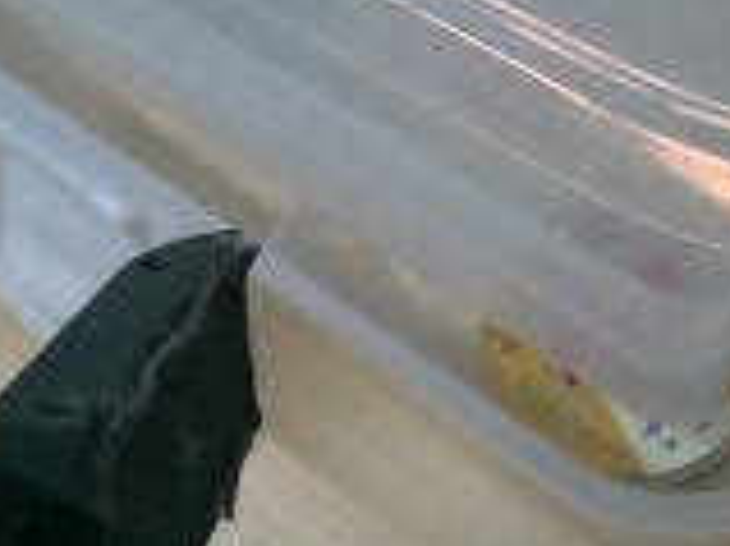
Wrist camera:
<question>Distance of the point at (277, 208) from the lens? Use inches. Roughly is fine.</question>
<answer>12 inches from the camera.</answer>
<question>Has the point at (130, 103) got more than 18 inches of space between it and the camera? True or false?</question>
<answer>false</answer>
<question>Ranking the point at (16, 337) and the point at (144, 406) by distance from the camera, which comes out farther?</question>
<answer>The point at (16, 337) lies farther out.</answer>
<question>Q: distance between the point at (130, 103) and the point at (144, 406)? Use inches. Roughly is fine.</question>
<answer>About 11 inches apart.</answer>
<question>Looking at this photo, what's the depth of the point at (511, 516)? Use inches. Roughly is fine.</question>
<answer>Around 10 inches.</answer>
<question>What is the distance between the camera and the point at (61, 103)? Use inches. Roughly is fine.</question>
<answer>The camera is 13 inches from the point at (61, 103).</answer>
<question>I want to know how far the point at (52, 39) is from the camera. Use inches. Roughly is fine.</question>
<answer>It's about 14 inches away.</answer>
